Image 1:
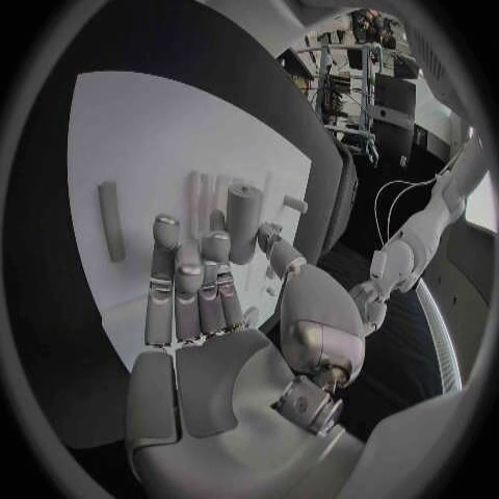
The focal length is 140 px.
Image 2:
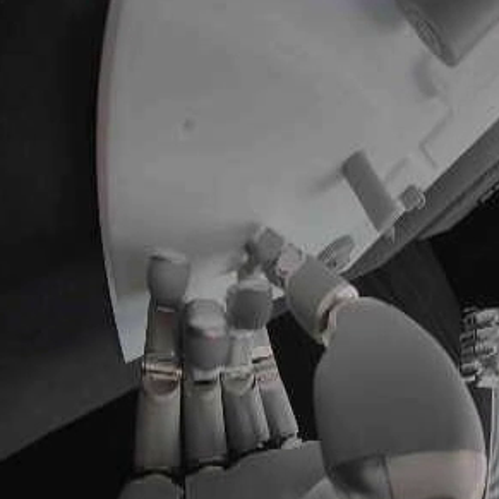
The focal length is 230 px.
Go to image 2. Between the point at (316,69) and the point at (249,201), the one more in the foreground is the point at (316,69).
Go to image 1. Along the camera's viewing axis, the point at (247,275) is 24.5 centimetres out.
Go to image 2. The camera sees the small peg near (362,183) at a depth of 11.5 centimetres.
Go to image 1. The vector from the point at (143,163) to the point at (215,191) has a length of 7.8 centimetres.
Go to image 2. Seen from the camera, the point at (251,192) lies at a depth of 10.8 centimetres.
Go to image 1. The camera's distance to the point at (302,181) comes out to 28.4 centimetres.
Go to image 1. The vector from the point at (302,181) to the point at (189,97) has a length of 26.2 centimetres.
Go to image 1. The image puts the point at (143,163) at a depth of 8.8 centimetres.
